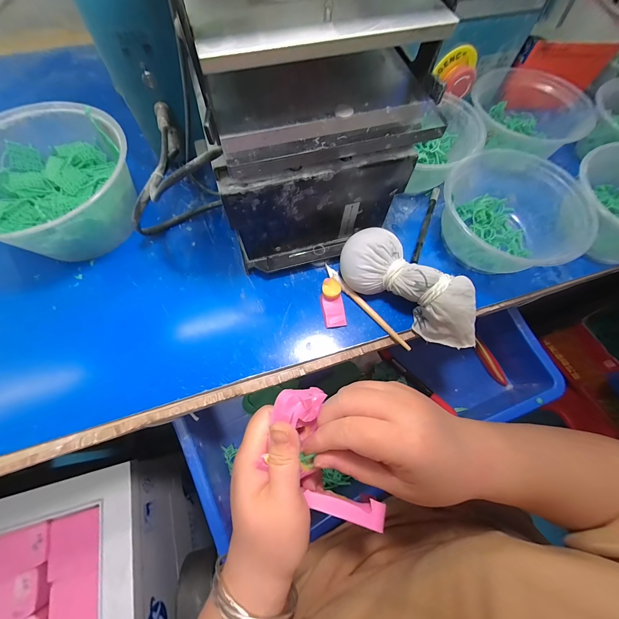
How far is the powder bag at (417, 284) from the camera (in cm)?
25.9
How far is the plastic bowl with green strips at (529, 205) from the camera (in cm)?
28.2
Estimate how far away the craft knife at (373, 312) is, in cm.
27.4
